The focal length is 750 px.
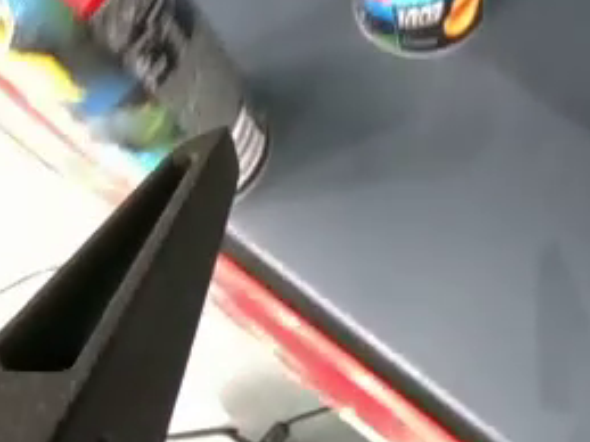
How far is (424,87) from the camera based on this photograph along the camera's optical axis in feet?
1.122

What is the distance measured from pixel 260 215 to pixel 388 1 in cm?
10.9

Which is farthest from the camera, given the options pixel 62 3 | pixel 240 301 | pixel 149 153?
pixel 240 301

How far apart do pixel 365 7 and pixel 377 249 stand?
0.107 metres

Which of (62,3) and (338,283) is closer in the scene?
(62,3)

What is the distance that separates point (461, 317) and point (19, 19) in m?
0.194

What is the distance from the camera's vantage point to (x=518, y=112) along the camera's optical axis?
32.7cm

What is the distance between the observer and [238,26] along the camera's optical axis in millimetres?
375

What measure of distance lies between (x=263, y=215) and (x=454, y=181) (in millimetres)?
86

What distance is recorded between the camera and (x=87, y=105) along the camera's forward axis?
0.241 m

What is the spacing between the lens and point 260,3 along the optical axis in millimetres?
377

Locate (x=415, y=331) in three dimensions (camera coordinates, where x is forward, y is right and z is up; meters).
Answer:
(0.307, 0.050, -0.046)

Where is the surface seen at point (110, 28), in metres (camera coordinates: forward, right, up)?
(0.217, -0.049, 0.053)

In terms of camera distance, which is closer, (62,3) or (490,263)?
(62,3)

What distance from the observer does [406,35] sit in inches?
13.01

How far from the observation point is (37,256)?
142.0 centimetres

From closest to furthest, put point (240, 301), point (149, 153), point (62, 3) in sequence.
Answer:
1. point (62, 3)
2. point (149, 153)
3. point (240, 301)

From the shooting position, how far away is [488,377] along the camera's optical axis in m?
0.295

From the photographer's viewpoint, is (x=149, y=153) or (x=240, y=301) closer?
(x=149, y=153)

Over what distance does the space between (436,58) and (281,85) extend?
2.93 inches

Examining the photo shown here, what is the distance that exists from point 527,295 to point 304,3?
0.181 m

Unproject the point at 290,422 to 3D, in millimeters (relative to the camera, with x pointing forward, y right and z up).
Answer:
(1228, 0, -322)

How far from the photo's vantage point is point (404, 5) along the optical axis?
12.14 inches
